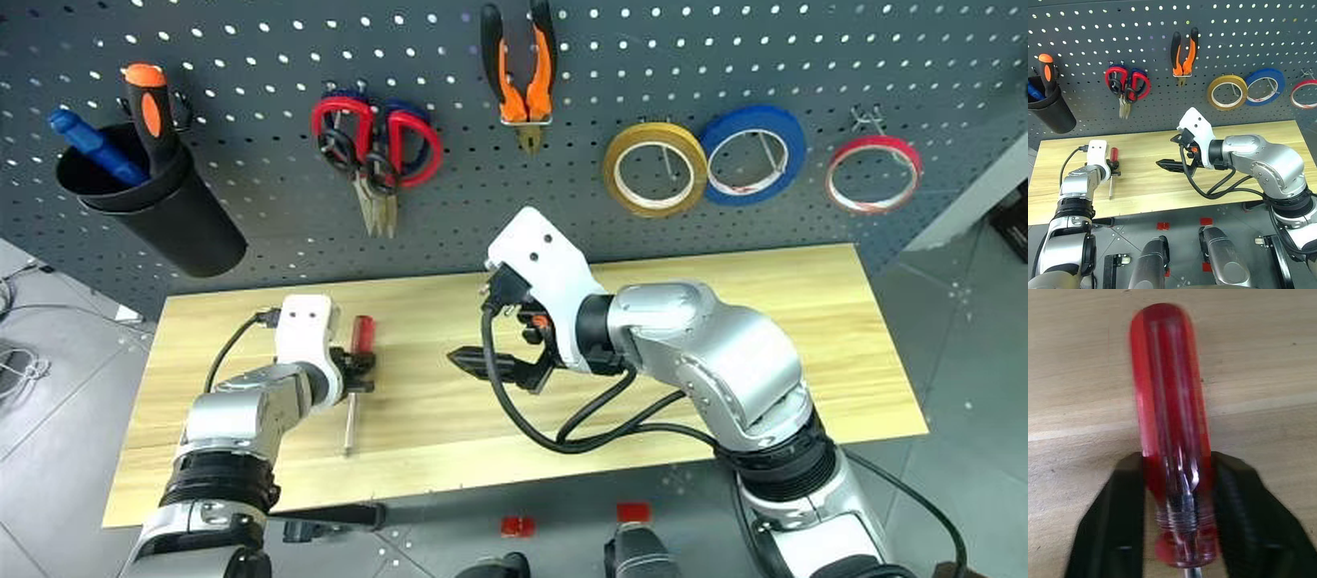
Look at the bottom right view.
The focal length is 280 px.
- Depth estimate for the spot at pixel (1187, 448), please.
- 0.091m.
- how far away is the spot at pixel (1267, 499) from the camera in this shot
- 0.072m.
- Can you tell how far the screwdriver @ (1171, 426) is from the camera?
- 0.091m.
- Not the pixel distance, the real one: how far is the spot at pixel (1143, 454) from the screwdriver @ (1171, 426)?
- 0.015m.
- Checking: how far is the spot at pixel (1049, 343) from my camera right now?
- 0.115m.
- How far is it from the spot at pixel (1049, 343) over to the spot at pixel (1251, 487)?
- 0.098m.
